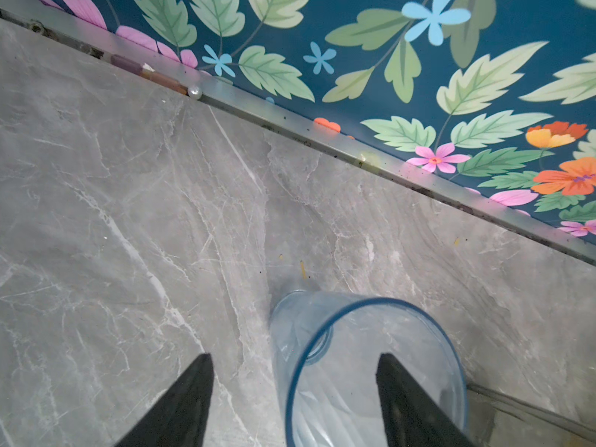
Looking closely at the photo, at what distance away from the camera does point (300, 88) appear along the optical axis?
250mm

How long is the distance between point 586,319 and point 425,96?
0.361 metres

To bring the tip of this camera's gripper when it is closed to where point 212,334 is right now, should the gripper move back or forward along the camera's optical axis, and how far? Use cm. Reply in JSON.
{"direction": "forward", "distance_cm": 12.7}

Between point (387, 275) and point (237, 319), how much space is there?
15.8cm

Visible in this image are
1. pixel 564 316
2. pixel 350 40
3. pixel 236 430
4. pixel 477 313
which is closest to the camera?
pixel 350 40

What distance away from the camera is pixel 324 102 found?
0.852ft

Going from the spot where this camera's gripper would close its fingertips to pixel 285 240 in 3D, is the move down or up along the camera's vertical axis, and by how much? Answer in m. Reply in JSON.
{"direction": "up", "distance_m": 0.036}

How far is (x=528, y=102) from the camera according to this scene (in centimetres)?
20.1

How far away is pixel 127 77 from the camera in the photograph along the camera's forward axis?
232mm

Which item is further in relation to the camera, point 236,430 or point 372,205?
point 372,205

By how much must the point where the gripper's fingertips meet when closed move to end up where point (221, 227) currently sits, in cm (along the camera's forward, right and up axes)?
(14.0, -7.1, 4.8)

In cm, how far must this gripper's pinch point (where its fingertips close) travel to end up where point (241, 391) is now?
16.0

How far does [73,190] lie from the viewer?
210 millimetres

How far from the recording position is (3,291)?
7.46 inches

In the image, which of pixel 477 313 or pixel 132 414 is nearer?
pixel 132 414

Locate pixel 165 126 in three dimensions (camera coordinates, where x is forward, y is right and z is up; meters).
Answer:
(0.234, -0.124, 0.085)

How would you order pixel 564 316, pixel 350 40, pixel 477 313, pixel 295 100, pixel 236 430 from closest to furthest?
pixel 350 40 < pixel 236 430 < pixel 295 100 < pixel 477 313 < pixel 564 316

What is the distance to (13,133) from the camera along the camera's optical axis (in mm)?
205

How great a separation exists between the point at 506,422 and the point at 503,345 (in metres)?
0.076

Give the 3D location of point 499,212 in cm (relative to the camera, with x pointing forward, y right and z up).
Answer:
(33.4, 26.8, 1.3)

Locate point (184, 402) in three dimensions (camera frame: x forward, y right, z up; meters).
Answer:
(0.070, -0.032, -0.047)

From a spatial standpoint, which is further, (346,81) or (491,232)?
(491,232)

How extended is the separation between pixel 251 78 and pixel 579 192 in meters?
0.377

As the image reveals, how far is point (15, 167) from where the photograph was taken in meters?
0.202

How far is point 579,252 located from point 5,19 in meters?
0.716

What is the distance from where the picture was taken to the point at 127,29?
240 mm

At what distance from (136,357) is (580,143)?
0.417 metres
